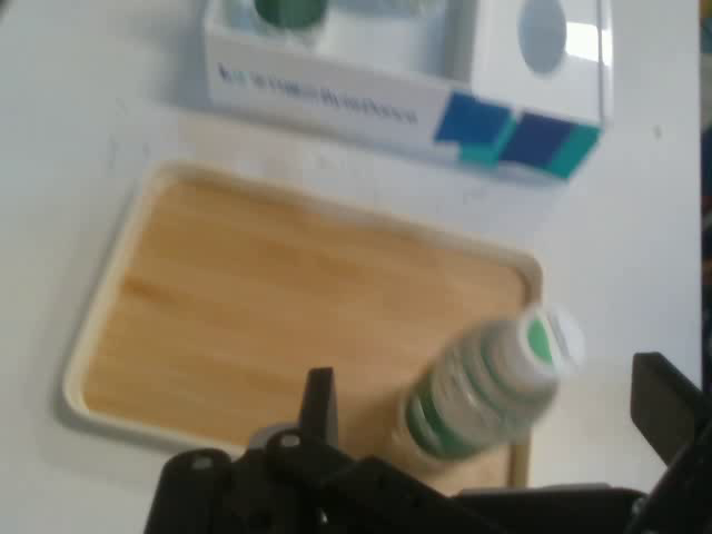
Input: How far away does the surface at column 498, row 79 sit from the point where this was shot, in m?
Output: 0.492 m
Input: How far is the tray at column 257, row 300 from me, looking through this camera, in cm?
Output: 47.3 cm
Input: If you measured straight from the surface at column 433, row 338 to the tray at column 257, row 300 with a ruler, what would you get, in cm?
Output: 12.8 cm
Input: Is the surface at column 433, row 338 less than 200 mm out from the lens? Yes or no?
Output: no
